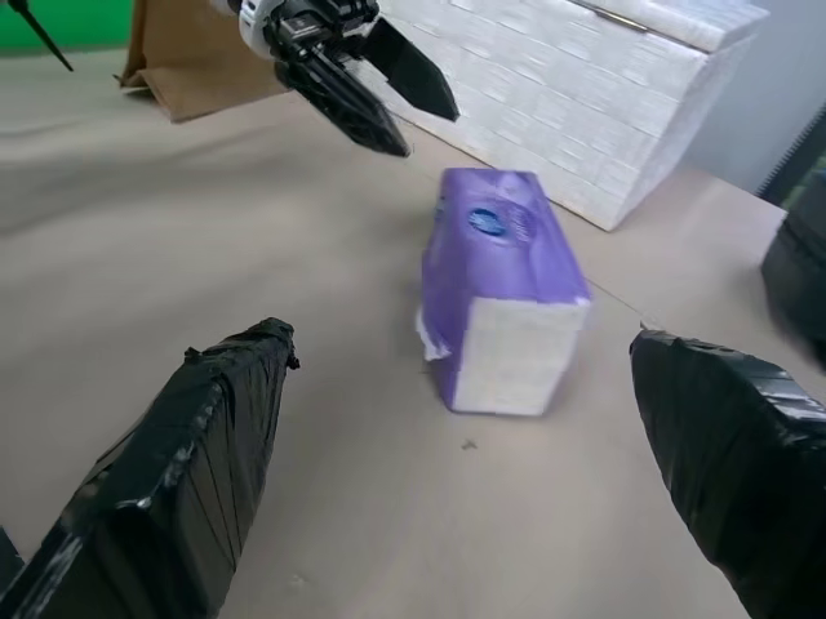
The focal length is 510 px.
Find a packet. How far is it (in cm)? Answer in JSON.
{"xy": [503, 289], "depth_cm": 23.2}
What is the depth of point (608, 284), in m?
0.410
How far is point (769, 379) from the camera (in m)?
0.070
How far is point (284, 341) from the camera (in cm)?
9.8
